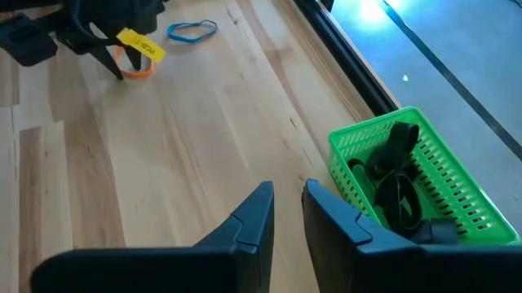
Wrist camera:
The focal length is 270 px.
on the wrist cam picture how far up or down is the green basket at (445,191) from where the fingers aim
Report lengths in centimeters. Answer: 8.3 cm down relative to the gripper axis.
